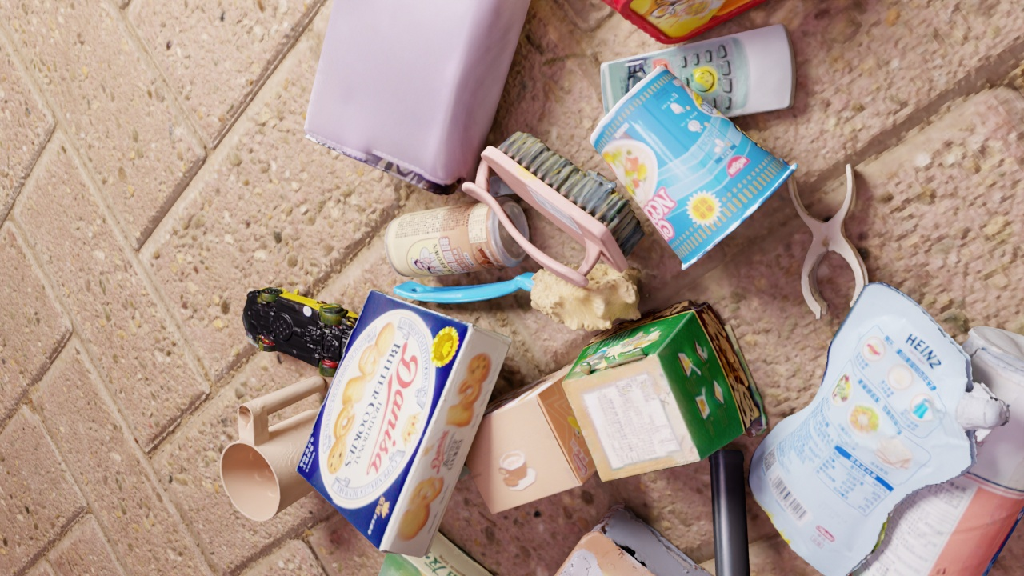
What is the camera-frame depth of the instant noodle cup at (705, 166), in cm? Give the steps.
Edge pixels: (627, 93), (743, 221)
True span across the line of sight ≈ 11.6 cm
Span in the image = √((743 − 627)² + (221 − 93)²) = 173 px
Focal length ≈ 730 px
Distance from the camera = focal length × true span ÷ span in the image = 730 × 11.6 ÷ 173 = 48.9 cm
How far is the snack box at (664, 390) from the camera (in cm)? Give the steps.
Edge pixels: (579, 427), (743, 358)
True span across the line of sight ≈ 13.1 cm
Span in the image = √((743 − 579)² + (427 − 358)²) = 178 px
Distance from the camera = focal length × true span ÷ span in the image = 730 × 13.1 ÷ 178 = 53.7 cm
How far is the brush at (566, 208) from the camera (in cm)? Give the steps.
Edge pixels: (480, 154), (634, 246)
True span across the line of sight ≈ 13.2 cm
Span in the image = √((634 − 480)² + (246 − 154)²) = 179 px
Distance from the camera = focal length × true span ÷ span in the image = 730 × 13.2 ÷ 179 = 53.8 cm
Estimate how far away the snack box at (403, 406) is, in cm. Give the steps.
Edge pixels: (470, 323), (379, 550)
True span across the line of sight ≈ 20.6 cm
Span in the image = √((470 − 379)² + (550 − 323)²) = 245 px
Distance from the camera = focal length × true span ÷ span in the image = 730 × 20.6 ÷ 245 = 61.4 cm
